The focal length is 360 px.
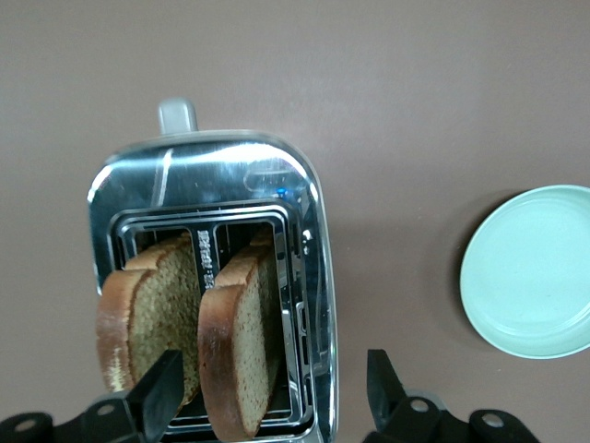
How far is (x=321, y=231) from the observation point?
0.740 ft

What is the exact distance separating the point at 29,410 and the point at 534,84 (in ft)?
2.321

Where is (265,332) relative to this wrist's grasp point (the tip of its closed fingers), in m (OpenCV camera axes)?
(-0.011, 0.010, 0.077)

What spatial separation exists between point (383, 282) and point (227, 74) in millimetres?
290

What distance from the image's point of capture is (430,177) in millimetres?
395

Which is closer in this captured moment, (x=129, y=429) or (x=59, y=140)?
(x=129, y=429)

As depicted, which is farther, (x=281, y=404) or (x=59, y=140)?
(x=59, y=140)

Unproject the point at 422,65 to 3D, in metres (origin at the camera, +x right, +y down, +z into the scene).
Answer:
(0.132, -0.170, 0.375)

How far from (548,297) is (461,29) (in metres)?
0.315

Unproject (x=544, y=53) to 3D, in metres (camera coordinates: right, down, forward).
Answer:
(0.259, -0.180, 0.372)

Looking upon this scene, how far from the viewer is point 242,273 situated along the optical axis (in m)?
0.218

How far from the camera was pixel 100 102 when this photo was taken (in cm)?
38.5

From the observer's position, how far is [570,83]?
0.377m

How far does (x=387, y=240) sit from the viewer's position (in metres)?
0.408

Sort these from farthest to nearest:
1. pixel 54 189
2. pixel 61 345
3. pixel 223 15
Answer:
pixel 61 345 → pixel 54 189 → pixel 223 15

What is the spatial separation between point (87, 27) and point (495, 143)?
45.4cm

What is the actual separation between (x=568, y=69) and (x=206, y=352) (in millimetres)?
447

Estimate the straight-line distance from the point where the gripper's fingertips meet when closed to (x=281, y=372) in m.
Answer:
0.102

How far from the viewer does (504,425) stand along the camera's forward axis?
95mm

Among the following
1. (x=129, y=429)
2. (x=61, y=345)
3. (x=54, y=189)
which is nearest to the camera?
(x=129, y=429)

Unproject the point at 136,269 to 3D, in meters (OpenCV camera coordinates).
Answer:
(-0.094, 0.025, 0.207)

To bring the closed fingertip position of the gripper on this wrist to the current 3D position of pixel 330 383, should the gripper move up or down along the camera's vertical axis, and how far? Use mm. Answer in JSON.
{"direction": "down", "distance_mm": 47}

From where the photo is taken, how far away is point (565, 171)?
15.44 inches

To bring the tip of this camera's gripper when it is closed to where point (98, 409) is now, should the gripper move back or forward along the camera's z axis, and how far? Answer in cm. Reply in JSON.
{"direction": "back", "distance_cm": 5.8}

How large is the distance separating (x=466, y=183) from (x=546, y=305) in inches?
6.86

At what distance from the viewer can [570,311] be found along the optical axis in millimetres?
413

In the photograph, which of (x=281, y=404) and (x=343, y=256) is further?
(x=343, y=256)
